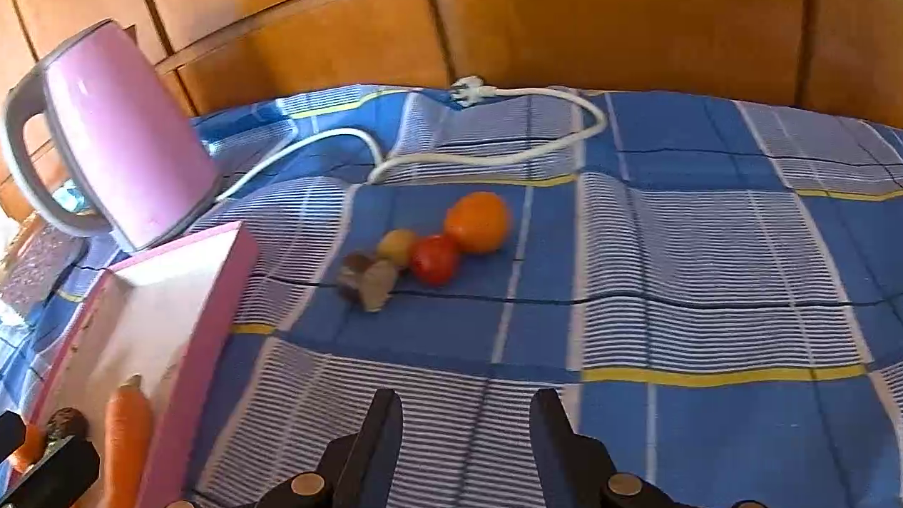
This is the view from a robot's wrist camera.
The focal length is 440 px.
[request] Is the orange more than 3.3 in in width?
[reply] no
